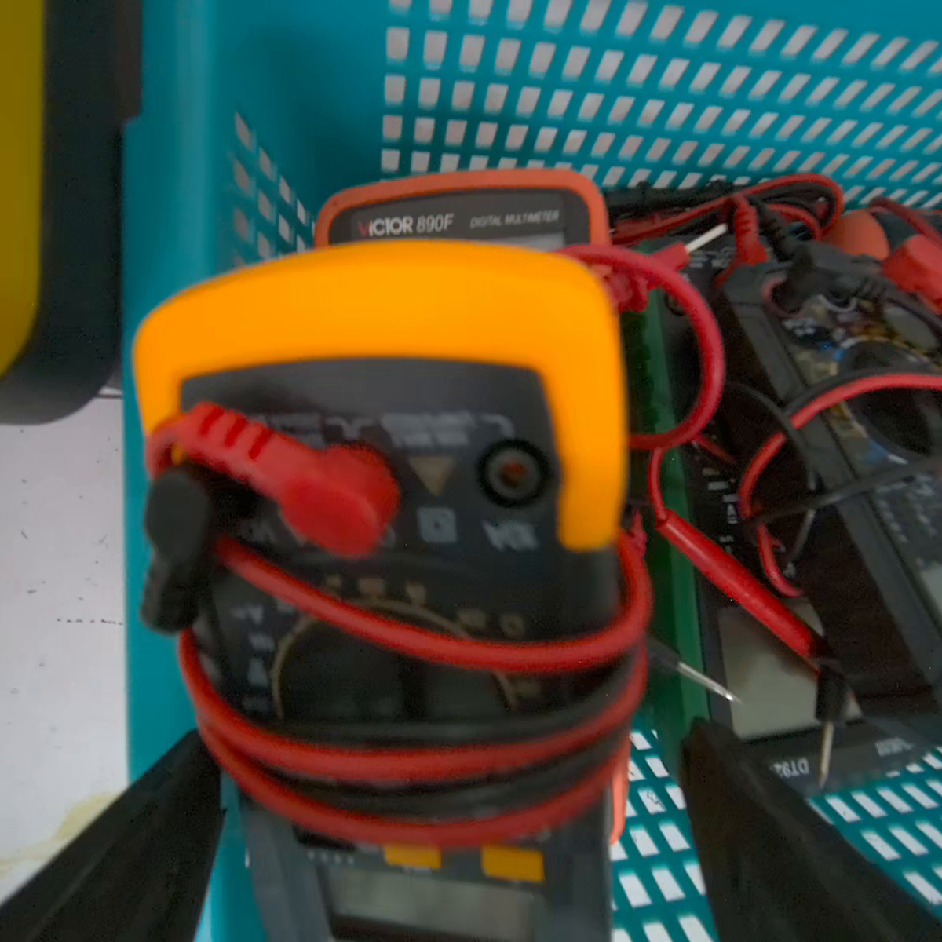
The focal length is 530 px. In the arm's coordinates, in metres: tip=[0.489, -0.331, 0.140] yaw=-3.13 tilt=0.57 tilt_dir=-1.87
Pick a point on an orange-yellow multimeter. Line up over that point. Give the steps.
Orange-yellow multimeter: at (382, 325)
Spot straight below the gripper: (457, 757)
Gap right in the image ≈ -0.015 m
Gap up in the image ≈ 0.062 m
Image right, in the arm's axes = (cos(yaw), sin(yaw)) = (cos(-3.13), sin(-3.13)) = (-1.000, -0.012)
Image up, in the arm's axes = (-sin(yaw), cos(yaw)) = (0.012, -1.000)
Move = gap right × image right + gap up × image up = -0.015 × (-1.000, -0.012) + 0.062 × (0.012, -1.000) = (0.016, -0.062) m
New position = tip + move = (0.489, -0.331) + (0.016, -0.062) = (0.505, -0.393) m
Length of the move = √(0.016² + (-0.062)²) = 0.064 m
Lined up already (within 0.02 m)? 0.064 ≥ 0.02, so no
